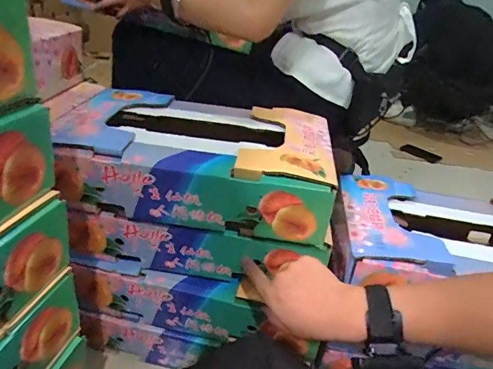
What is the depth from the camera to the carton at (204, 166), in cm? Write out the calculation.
Edges: (57, 146), (334, 189)
Real span across the line of sight ≈ 43.3 cm
Apparent span = √((334 − 57)² + (189 − 146)²) = 280 px
Focal length ≈ 400 px
Depth = focal length × real span ÷ apparent span = 400 × 43.3 ÷ 280 = 61.9 cm
